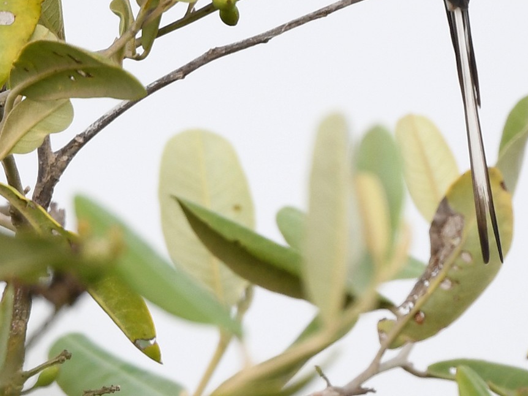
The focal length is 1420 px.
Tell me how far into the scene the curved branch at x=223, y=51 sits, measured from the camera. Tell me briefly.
I'd say 19.1 in.

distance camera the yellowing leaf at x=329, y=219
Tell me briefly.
Approximately 13.1 in.

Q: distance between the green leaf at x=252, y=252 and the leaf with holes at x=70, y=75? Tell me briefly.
Looks like 4.2 in.

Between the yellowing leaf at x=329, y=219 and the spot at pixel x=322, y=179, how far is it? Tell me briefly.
They're about 0.4 in apart.

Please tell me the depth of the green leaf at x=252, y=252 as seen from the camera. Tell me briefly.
That's 14.7 in.

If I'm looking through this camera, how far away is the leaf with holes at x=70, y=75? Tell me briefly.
17.5 in from the camera.

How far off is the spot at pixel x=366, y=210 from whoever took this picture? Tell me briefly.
Somewhere near 13.1 in.

